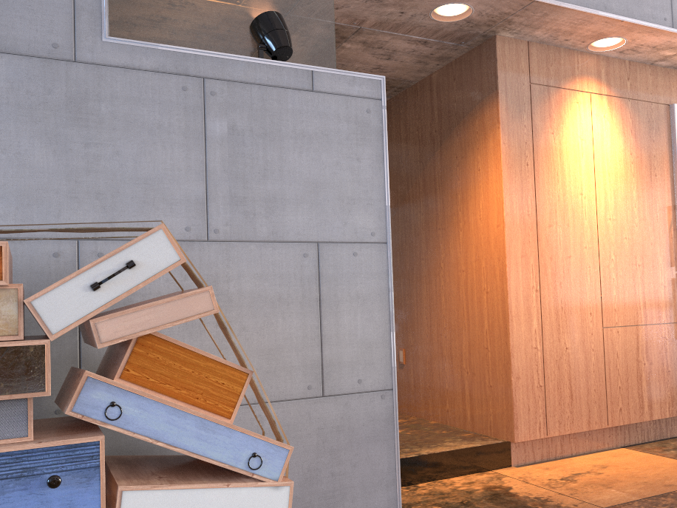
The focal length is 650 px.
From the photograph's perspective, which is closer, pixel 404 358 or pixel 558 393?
pixel 558 393

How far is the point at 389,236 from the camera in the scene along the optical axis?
313 centimetres

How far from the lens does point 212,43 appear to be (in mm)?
2965

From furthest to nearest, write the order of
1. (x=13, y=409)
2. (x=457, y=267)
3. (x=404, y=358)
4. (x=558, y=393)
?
(x=404, y=358) > (x=457, y=267) > (x=558, y=393) > (x=13, y=409)

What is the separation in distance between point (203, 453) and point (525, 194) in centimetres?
287

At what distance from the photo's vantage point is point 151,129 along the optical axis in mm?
2711

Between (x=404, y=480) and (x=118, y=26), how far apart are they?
2.73m

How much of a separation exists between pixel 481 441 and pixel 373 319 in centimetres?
147

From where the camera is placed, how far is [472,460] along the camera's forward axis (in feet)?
12.7

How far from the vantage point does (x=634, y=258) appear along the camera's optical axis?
4519 millimetres

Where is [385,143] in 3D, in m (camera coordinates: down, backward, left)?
(-0.53, -3.17, -0.23)

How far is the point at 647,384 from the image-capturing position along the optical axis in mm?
4475

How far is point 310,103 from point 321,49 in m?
0.34

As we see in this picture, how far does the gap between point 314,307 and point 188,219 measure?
2.21ft

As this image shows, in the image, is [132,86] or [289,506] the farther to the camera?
[132,86]

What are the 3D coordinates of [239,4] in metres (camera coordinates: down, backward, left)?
(-1.14, -3.04, 0.45)

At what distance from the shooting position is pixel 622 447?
437 cm

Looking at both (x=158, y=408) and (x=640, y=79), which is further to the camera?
(x=640, y=79)

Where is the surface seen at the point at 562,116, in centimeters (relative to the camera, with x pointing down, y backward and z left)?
(-92, -434, -149)

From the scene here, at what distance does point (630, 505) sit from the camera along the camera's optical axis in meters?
3.15

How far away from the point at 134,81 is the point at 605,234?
126 inches

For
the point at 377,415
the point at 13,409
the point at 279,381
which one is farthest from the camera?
the point at 377,415

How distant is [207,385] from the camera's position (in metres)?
2.03
